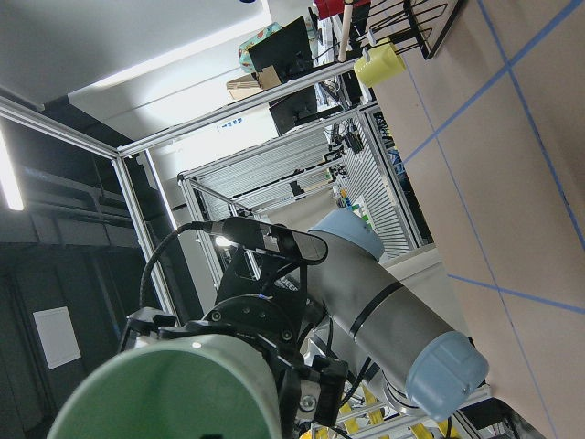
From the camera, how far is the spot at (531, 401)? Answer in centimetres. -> 107.9
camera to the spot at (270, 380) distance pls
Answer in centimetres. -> 22.2
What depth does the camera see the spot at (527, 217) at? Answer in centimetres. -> 74.5
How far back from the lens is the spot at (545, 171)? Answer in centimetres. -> 63.9
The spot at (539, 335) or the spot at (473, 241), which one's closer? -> spot at (539, 335)
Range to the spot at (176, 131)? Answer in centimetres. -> 151.2
